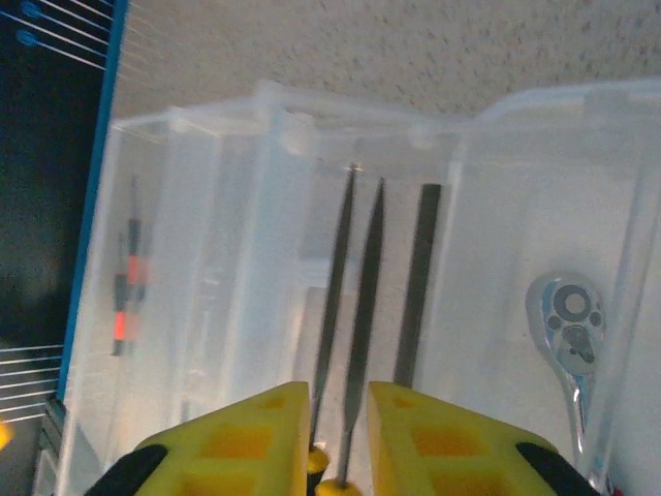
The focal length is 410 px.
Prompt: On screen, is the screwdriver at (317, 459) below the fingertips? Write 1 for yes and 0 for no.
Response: 1

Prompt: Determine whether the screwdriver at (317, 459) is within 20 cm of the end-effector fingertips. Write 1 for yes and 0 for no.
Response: 1

